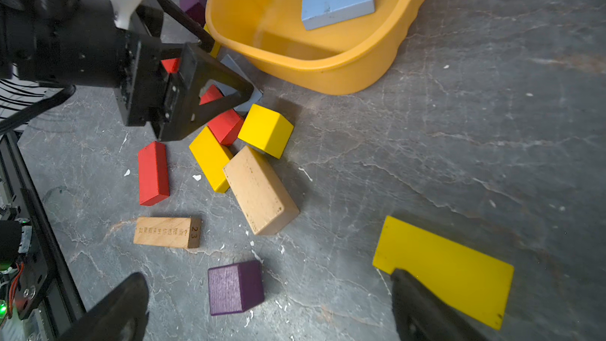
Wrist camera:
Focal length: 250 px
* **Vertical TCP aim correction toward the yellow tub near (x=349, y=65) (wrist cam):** Up
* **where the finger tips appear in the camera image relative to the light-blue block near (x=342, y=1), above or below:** Below
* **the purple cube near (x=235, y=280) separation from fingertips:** 0.092 m
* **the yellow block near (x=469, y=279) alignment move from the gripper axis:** Right 0.104 m / down 0.031 m
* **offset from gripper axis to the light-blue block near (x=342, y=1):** Right 0.060 m / up 0.090 m
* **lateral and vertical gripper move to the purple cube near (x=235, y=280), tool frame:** Left 0.024 m / down 0.071 m
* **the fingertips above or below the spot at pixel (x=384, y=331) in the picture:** Above
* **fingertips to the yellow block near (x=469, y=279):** 0.111 m
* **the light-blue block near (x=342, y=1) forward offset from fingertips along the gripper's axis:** 0.174 m
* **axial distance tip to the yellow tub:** 0.092 m
